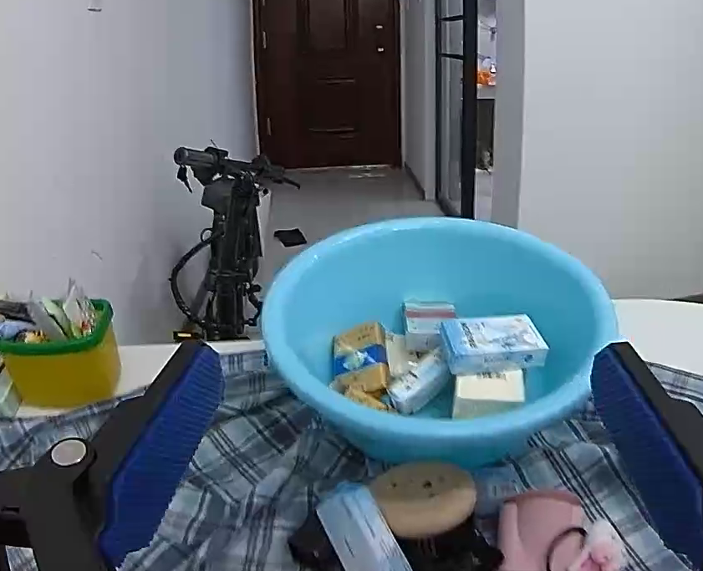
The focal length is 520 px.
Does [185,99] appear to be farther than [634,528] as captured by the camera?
Yes

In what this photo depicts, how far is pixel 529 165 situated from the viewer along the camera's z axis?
1612 millimetres

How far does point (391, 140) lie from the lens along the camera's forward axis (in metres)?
4.12

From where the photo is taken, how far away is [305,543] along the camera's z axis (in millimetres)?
330

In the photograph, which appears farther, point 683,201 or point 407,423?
point 683,201

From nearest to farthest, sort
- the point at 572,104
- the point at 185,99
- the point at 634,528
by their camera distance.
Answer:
the point at 634,528 → the point at 572,104 → the point at 185,99

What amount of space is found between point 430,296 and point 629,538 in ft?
1.11

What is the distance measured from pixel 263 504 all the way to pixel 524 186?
152.8cm

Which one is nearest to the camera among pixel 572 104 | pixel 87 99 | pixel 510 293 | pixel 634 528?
pixel 634 528

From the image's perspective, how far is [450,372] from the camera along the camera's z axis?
0.44 meters

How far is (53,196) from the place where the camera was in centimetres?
101.9

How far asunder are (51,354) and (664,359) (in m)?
0.66

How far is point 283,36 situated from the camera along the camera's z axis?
12.060 ft

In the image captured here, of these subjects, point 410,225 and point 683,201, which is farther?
point 683,201

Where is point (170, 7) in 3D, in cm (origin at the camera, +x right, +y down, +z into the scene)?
(-75.4, -107.1, 174.6)

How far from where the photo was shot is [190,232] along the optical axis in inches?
83.65

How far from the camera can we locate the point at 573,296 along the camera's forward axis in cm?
44.5

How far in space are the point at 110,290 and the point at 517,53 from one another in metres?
1.45

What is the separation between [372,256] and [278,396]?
0.18 meters

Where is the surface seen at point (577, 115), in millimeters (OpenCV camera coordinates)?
(749, -551, 1523)

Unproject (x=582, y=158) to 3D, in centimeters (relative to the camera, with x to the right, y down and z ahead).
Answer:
(78.9, -42.1, 159.7)

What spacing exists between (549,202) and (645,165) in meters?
0.40

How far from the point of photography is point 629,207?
1.69 meters
